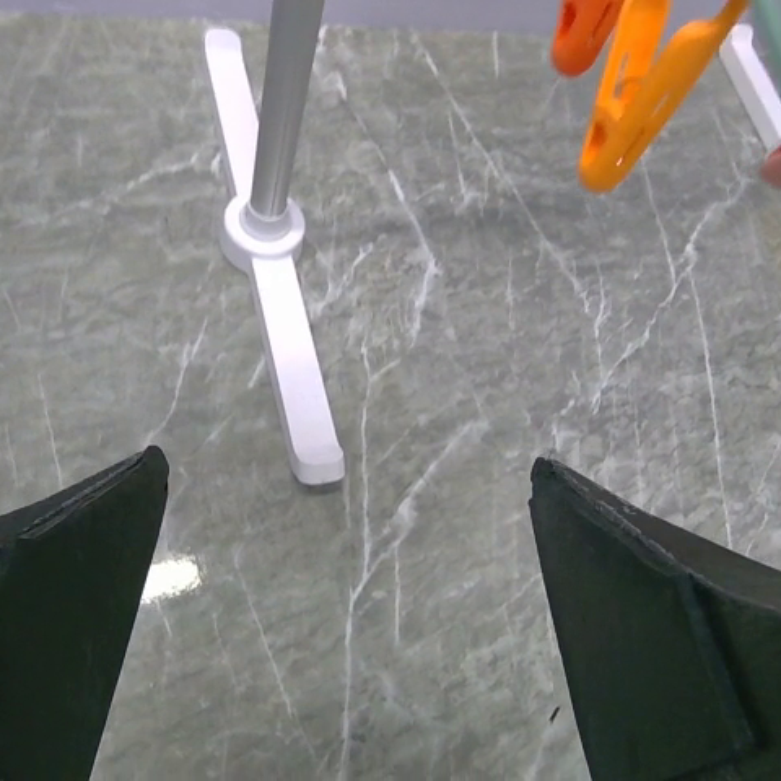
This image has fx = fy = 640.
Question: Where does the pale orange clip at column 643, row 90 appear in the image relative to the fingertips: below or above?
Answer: above

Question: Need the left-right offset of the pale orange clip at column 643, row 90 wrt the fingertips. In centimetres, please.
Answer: 8.1 centimetres right

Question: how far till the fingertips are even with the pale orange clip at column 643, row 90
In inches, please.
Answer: 3.9 inches

